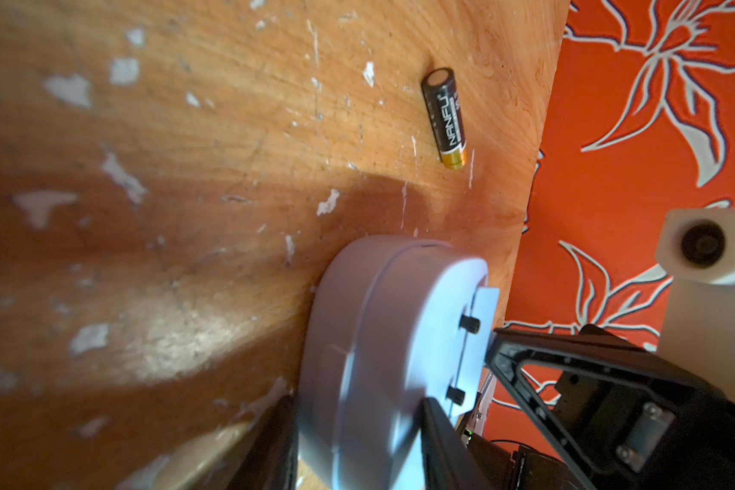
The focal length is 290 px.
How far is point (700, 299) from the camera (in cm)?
14.2
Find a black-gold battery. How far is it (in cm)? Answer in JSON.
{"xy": [439, 91], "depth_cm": 12.5}
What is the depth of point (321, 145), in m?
0.087
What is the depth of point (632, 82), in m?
0.486
